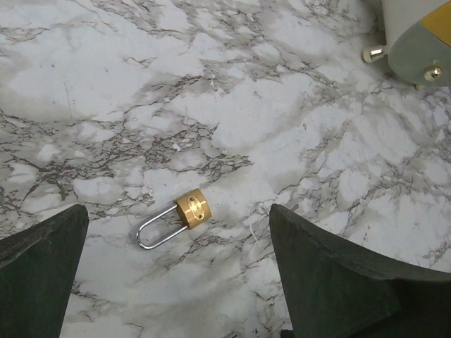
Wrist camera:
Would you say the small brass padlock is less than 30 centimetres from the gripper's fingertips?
Yes.
